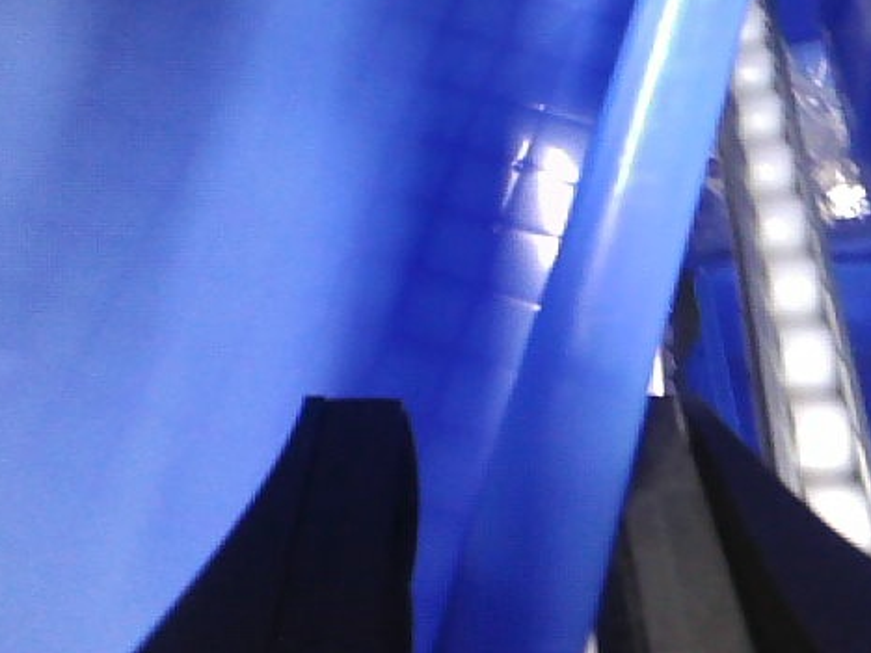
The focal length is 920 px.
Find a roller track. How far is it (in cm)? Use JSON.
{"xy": [791, 332], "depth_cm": 41.8}
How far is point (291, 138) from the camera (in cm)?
31.3
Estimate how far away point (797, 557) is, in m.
0.081
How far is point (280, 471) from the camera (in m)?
0.096
